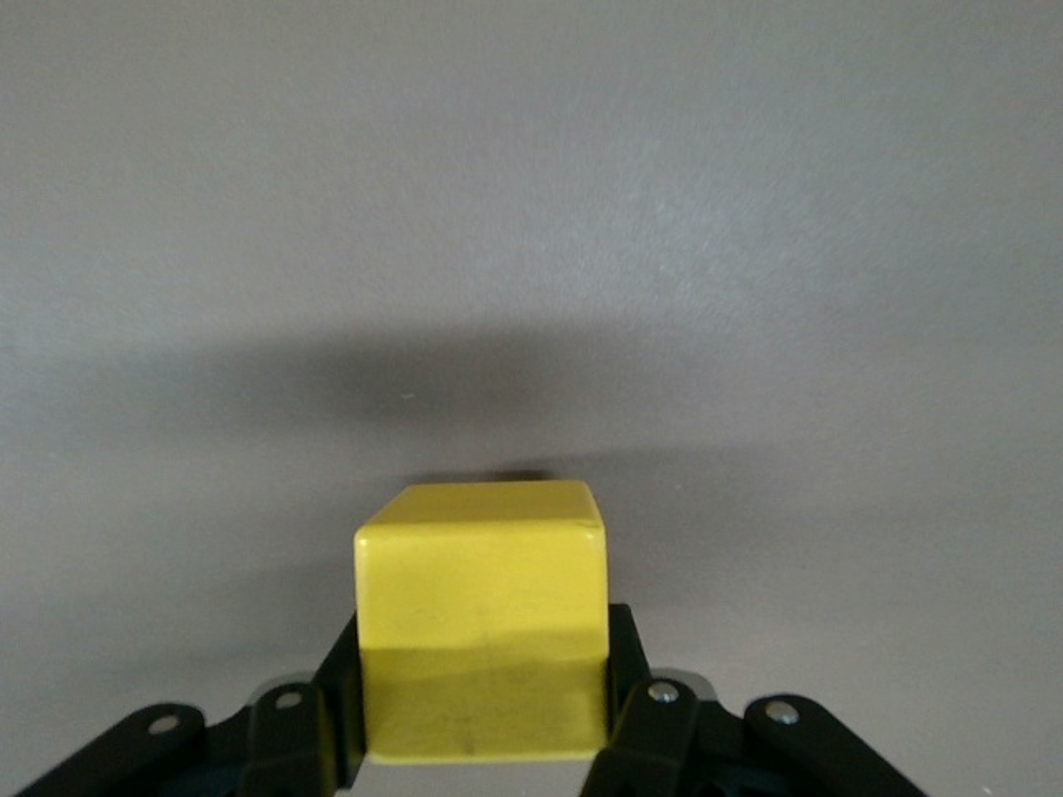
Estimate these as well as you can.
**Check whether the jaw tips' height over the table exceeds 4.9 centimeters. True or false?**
false

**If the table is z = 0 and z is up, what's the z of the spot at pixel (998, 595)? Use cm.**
0.0 centimeters

